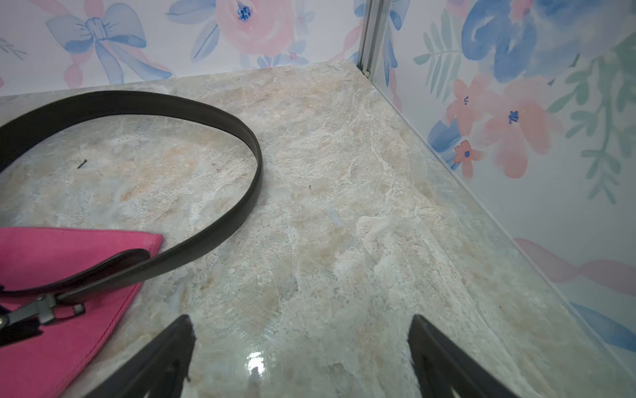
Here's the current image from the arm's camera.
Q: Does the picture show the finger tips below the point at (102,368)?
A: No.
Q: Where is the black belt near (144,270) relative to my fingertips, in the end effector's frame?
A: Left: 12.2 centimetres; down: 3.2 centimetres; forward: 6.4 centimetres.
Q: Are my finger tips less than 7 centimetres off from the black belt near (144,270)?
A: No.
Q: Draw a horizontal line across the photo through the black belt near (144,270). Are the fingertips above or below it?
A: Below.
